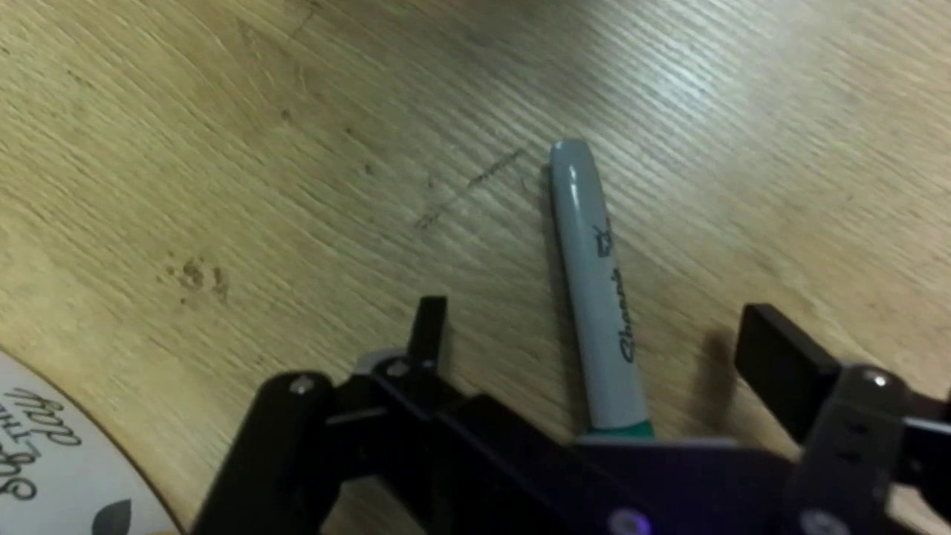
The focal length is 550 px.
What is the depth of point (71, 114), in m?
0.188
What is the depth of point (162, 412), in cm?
17.5
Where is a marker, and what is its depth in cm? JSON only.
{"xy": [596, 288], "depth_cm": 15.6}
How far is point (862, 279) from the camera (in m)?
0.171
